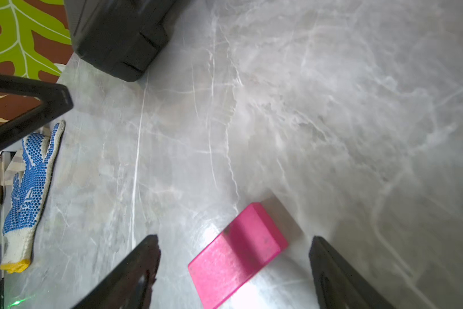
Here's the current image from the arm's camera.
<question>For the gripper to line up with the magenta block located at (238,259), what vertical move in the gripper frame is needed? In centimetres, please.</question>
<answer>Should be 2.1 cm down.</answer>
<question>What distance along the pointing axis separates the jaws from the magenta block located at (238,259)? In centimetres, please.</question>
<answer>Around 0.8 cm forward.</answer>
